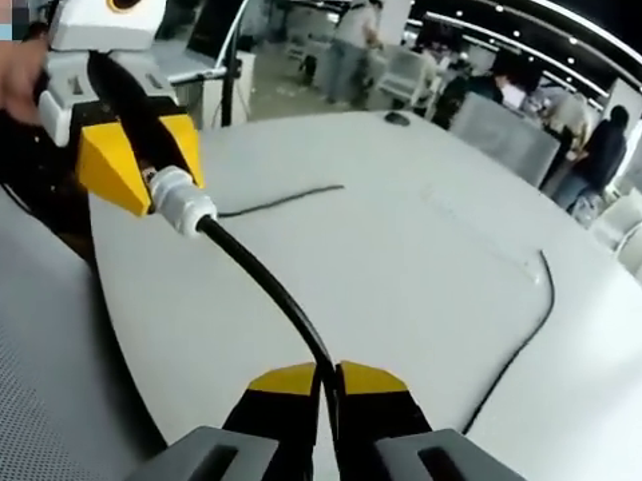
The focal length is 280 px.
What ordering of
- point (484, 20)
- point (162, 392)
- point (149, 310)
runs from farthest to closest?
point (484, 20)
point (149, 310)
point (162, 392)

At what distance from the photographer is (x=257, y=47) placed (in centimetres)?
427.8

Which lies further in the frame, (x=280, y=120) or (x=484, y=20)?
(x=484, y=20)

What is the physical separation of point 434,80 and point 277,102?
190.7 centimetres

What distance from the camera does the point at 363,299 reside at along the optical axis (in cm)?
34.0

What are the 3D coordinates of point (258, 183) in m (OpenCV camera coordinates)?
(-0.108, -0.098, 0.478)

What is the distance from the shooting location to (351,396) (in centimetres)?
8.0

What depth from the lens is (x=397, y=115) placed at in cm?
91.0

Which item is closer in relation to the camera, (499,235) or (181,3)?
(499,235)

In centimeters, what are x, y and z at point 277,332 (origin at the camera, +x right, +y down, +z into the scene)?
(-4.5, 9.7, 28.6)

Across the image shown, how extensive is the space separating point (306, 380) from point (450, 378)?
262mm

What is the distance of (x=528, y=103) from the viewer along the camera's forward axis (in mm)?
2596

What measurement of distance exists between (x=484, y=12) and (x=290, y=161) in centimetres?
562.1

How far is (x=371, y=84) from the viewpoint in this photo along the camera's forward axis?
328.5cm

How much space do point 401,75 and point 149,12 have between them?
10.053 ft

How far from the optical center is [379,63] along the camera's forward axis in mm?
3025

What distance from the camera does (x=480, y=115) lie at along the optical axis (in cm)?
94.9

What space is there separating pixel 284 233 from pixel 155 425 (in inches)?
11.73

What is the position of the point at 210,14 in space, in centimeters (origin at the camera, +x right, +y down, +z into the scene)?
(-29.6, -60.3, 53.4)

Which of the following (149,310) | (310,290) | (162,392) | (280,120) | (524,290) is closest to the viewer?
(162,392)

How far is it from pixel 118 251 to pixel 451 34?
12.829 ft

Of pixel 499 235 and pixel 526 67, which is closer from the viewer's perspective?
pixel 499 235

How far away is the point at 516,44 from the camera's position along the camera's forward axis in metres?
3.095
